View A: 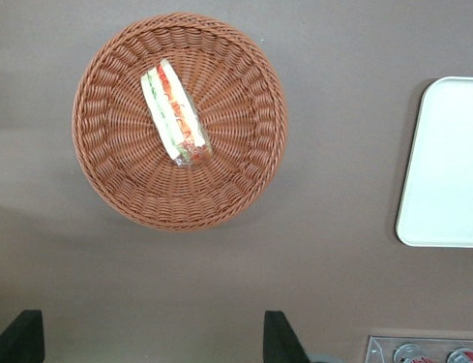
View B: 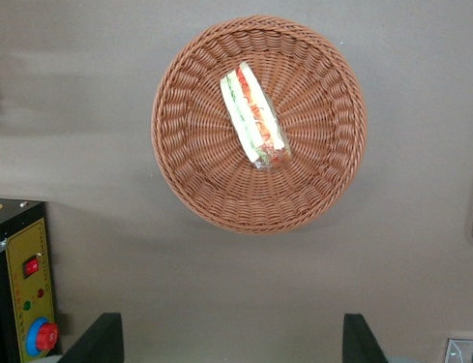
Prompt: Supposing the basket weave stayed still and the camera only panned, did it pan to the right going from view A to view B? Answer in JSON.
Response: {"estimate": "no"}

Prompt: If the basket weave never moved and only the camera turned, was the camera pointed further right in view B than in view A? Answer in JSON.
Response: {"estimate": "no"}

